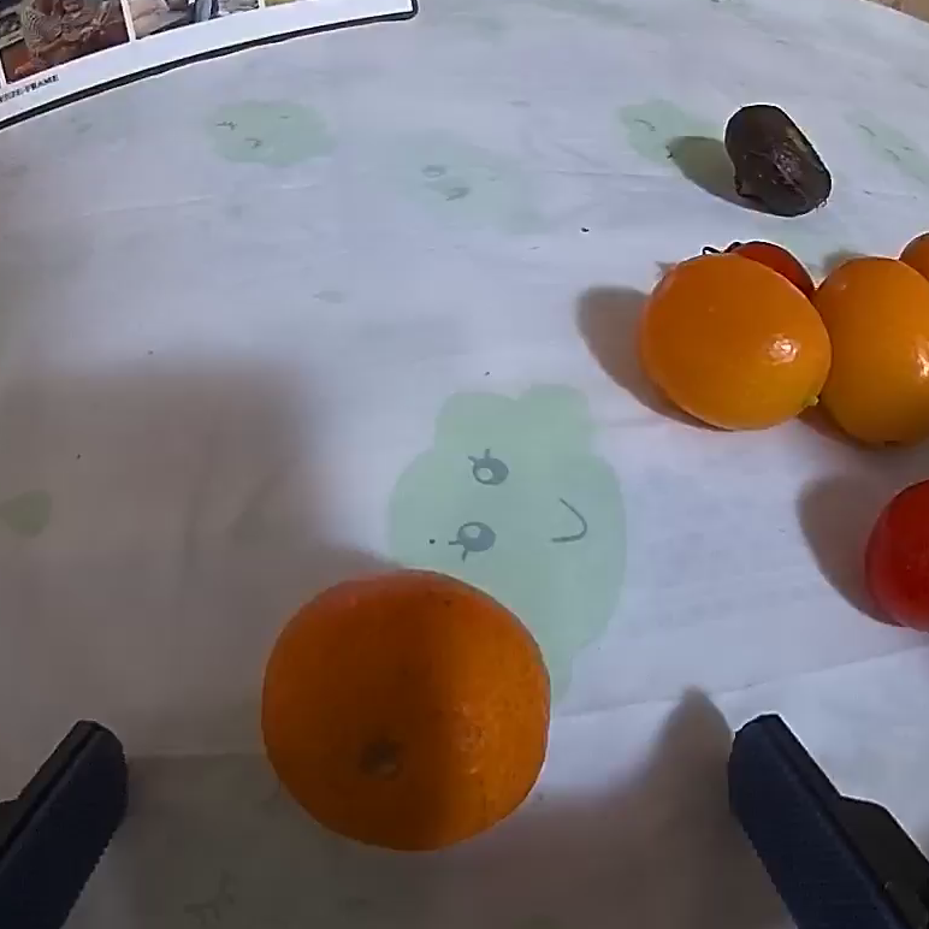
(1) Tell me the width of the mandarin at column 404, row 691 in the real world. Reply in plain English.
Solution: roughly 37 mm
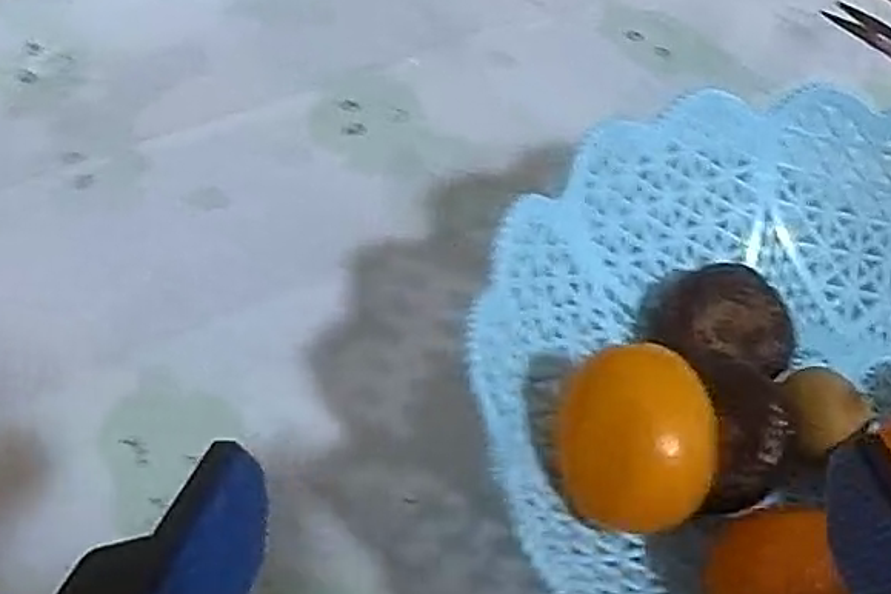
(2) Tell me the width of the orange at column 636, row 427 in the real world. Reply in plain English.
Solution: roughly 37 mm
